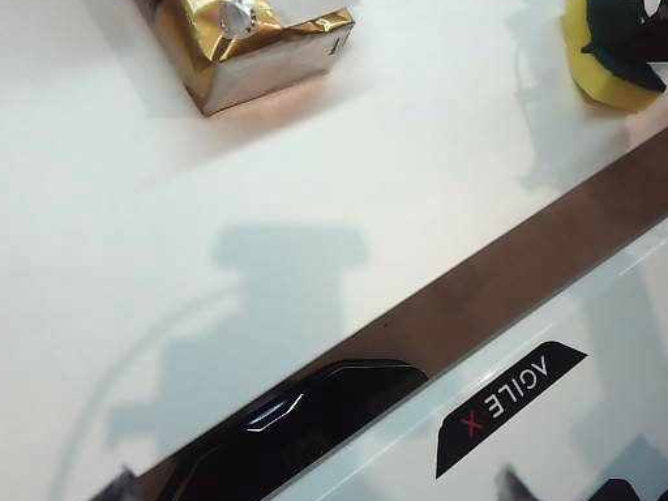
**Question:** Verify: the spot at pixel [448, 313] has smaller depth from the camera than the spot at pixel [273, 41]. Yes or no?
**Answer:** No.

**Question:** Distance, the spot at pixel [273, 41] to the spot at pixel [448, 313] (mm)? Number only.
**Answer:** 215

**Question:** Does the gap between the lens and the spot at pixel [475, 21] exceed 290 millimetres? Yes or no?
**Answer:** Yes.

**Question:** From the camera's point of view, is the spot at pixel [114, 480] more than 520 millimetres away? Yes or no?
**Answer:** No.

**Question:** Along the viewing direction, how far away is the spot at pixel [478, 187] (mm)? Number only.
**Answer:** 436

**Question:** i need the depth for the spot at pixel [527, 324]
(Unit: mm) Number only.
**Answer:** 424

**Question:** Any idea how far the spot at pixel [527, 324] is from the spot at pixel [478, 187] (mm)? Number only.
**Answer:** 108

